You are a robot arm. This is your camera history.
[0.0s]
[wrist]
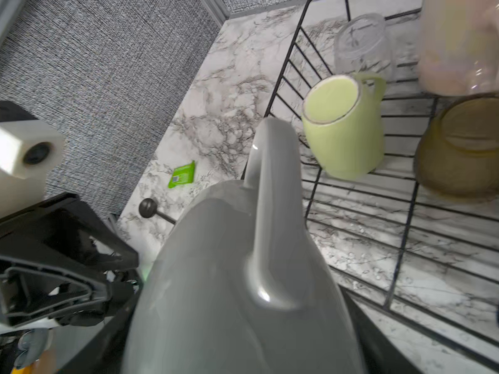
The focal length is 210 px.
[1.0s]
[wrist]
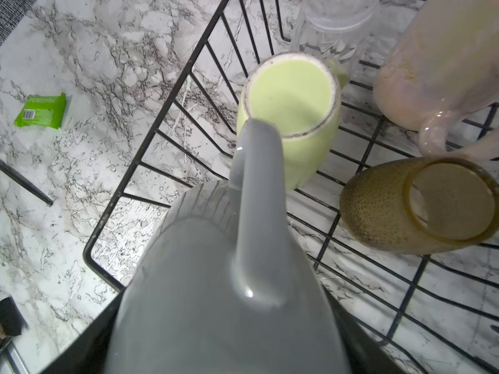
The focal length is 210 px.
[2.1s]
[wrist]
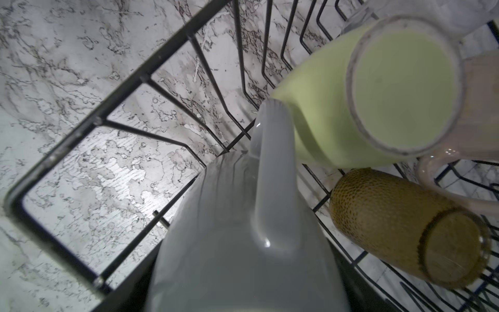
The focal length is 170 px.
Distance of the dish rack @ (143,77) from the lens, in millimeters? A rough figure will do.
Approximately 74 mm.
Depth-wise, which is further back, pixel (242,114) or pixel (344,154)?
Pixel (242,114).
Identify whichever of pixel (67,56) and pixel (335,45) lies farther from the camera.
Pixel (67,56).
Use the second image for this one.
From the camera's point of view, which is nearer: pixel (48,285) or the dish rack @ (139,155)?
The dish rack @ (139,155).
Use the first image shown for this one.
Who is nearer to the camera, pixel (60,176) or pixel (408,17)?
Pixel (408,17).
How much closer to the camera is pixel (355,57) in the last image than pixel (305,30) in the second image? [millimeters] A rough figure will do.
104 mm.
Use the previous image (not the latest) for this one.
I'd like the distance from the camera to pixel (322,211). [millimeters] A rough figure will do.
Approximately 245 mm.
